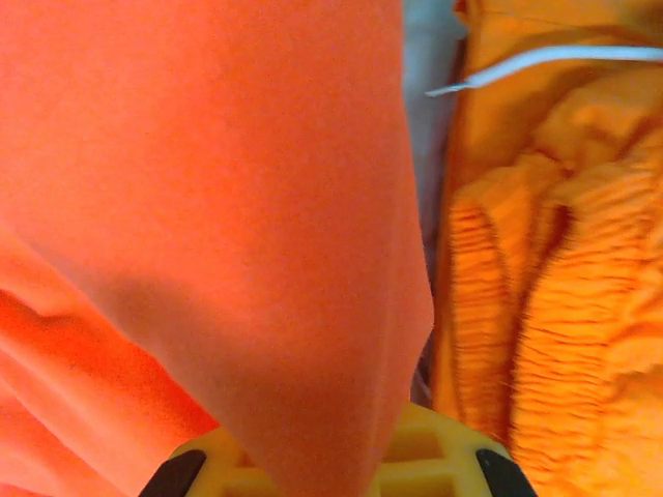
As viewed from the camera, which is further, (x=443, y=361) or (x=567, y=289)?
(x=443, y=361)

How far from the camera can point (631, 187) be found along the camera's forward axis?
0.148 metres

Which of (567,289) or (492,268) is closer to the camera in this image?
(567,289)

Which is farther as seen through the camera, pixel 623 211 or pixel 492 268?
pixel 492 268

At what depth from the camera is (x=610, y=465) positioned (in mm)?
187

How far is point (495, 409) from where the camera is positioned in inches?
8.05

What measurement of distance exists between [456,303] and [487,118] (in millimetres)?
89

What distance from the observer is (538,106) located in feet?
0.606

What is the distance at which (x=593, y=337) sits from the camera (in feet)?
0.579

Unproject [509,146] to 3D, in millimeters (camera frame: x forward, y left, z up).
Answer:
(188, -82, 49)

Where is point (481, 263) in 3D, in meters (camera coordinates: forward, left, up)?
(0.189, -0.070, -0.005)

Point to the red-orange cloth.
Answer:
(207, 207)

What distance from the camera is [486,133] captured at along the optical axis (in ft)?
0.617

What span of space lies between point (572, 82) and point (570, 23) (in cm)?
2.9

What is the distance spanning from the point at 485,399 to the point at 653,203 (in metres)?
0.116

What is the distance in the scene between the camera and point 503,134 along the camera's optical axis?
18.8 centimetres

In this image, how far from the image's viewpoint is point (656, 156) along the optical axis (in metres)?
0.152
